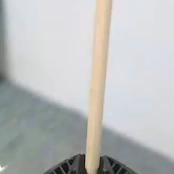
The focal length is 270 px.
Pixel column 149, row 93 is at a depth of 47.2 cm.
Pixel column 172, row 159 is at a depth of 48.0 cm.
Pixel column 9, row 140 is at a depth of 49.2 cm.
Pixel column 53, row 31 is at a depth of 52.2 cm.
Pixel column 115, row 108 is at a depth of 52.7 cm.
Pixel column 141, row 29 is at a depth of 42.8 cm.
